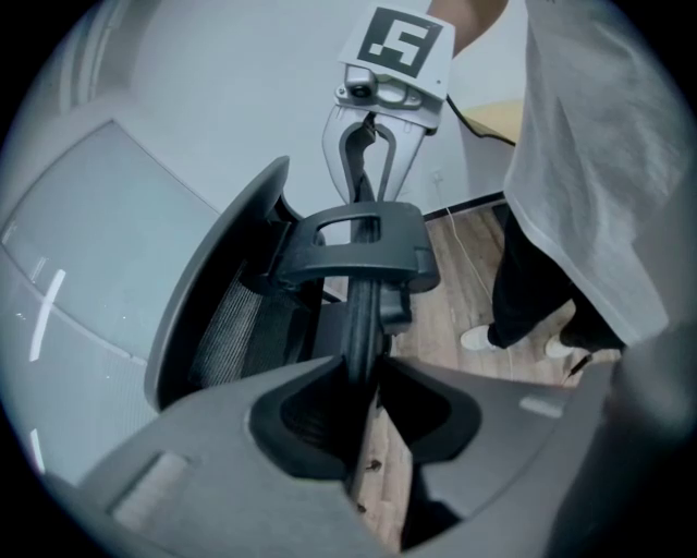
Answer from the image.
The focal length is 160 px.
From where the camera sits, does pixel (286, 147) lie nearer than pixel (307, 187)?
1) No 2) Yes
2)
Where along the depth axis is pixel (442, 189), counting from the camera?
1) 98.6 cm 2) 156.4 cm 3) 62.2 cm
1)
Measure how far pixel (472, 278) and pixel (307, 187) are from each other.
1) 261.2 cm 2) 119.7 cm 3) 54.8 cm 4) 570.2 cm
2)
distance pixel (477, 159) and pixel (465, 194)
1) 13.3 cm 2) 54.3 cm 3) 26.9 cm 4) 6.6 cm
3)
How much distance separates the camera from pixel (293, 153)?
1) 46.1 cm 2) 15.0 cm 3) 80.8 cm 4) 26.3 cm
3)
